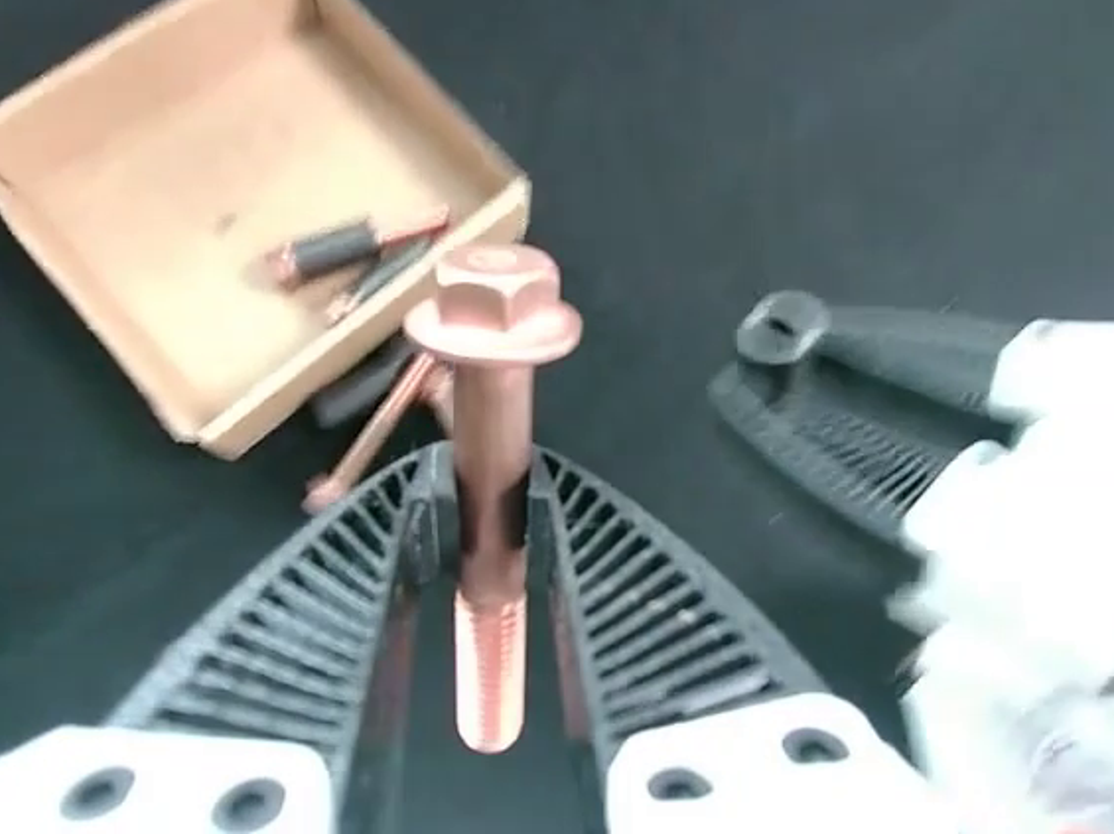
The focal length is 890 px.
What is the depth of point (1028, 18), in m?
0.460
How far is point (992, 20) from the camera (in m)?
0.458
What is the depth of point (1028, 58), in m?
0.451
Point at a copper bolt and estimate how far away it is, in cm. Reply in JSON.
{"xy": [491, 383], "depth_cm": 11.6}
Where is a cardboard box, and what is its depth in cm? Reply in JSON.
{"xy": [87, 164], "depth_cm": 39.2}
